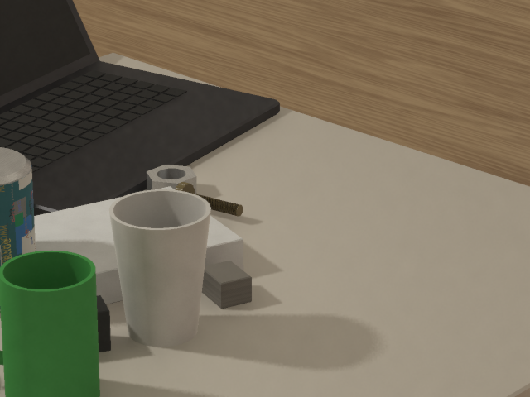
> Which object has the greater depth, the cup at (161, 263) or the laptop at (101, 111)?
the laptop
> Actual length of the cup at (161, 263), please. (Unit: m)
about 0.12 m
> Planning a pinch grasp: is the block at (227, 284) narrower than the 0.07 m finger gap? True or false?
true
> Range to the block at (227, 284)? (Unit: m)
about 1.56 m
> gripper aperture needed for the cup at (161, 263)? (Unit: m)
about 0.06 m
